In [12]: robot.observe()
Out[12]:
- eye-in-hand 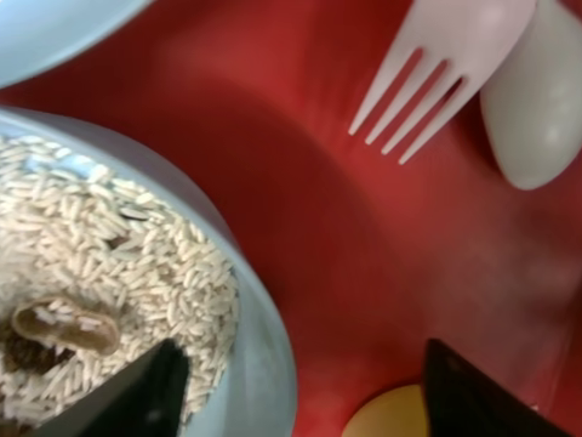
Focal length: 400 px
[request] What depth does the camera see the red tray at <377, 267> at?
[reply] 12.6 cm
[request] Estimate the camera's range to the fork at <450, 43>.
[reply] 8.0 cm
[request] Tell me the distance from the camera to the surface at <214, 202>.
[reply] 11.0 cm
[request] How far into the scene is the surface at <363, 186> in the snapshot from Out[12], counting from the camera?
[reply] 11.4 cm
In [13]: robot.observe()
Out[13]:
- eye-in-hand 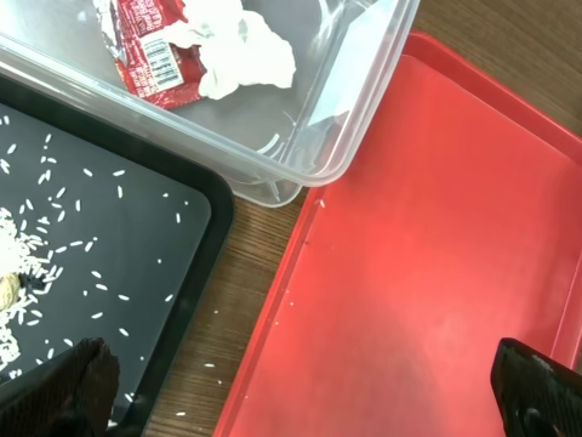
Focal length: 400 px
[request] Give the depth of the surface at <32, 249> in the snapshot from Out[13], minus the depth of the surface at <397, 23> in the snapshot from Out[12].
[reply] 14.1 cm
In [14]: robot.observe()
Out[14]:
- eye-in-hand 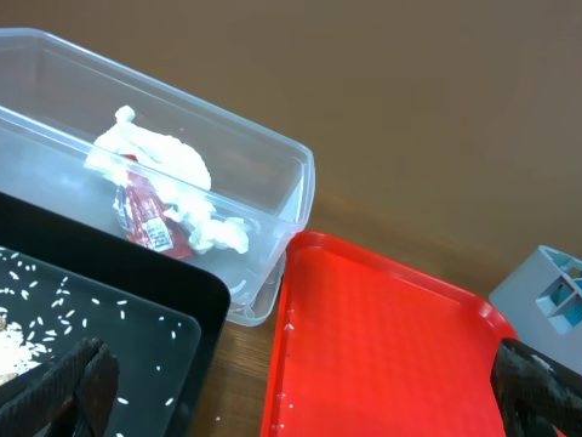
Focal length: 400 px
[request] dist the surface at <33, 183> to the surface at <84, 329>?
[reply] 11.6 cm
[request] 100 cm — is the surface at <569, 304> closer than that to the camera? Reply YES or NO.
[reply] YES
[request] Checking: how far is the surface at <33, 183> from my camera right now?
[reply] 29.5 cm
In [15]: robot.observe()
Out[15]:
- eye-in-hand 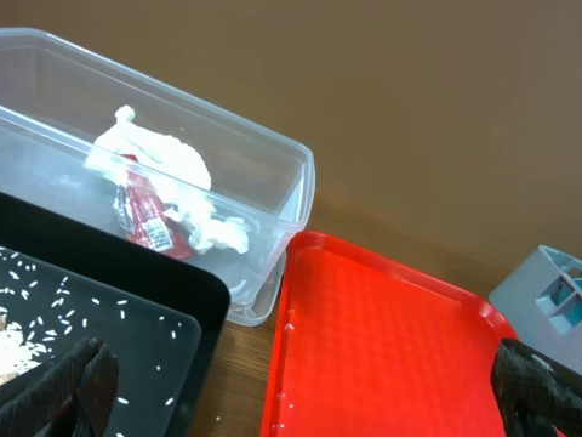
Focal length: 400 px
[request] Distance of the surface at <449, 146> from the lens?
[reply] 58.4 cm
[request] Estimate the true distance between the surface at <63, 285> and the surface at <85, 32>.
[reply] 40.7 cm
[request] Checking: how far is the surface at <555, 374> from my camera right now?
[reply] 7.1 cm
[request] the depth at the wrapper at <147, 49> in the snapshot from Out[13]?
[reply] 24.2 cm
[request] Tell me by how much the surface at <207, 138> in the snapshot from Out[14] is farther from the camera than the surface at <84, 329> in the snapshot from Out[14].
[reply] 17.1 cm
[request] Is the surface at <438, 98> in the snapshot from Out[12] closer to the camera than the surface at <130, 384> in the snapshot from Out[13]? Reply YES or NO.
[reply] YES
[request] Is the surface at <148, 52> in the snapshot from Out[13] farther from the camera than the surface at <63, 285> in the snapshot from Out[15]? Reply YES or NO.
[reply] NO
